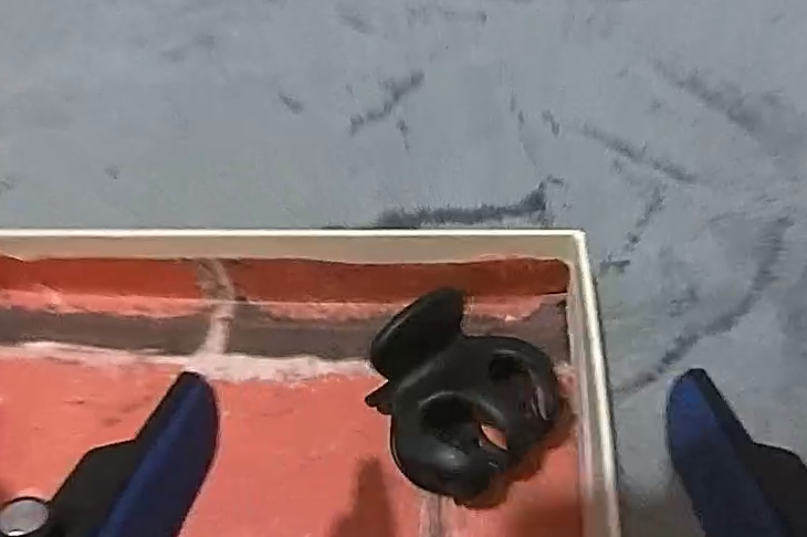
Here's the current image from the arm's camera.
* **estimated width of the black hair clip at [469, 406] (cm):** 5.0
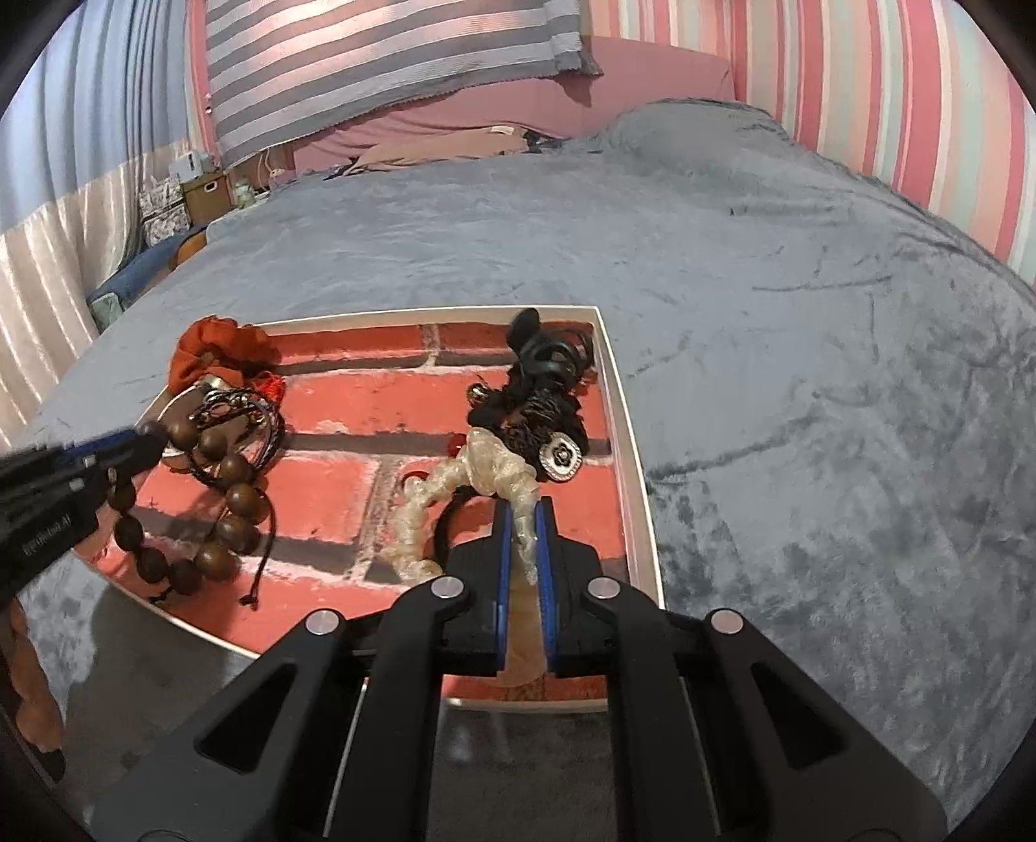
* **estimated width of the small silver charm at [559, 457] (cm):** 2.1
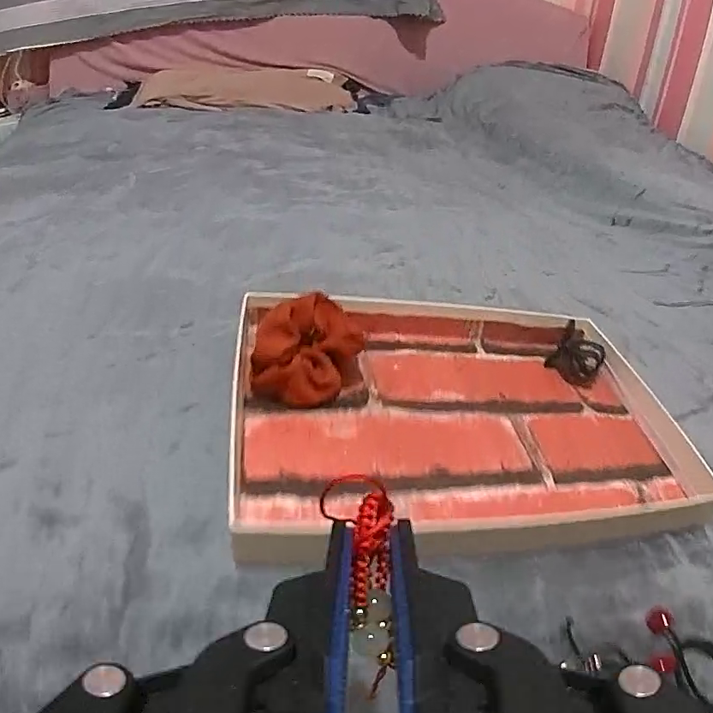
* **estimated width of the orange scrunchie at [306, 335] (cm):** 6.8
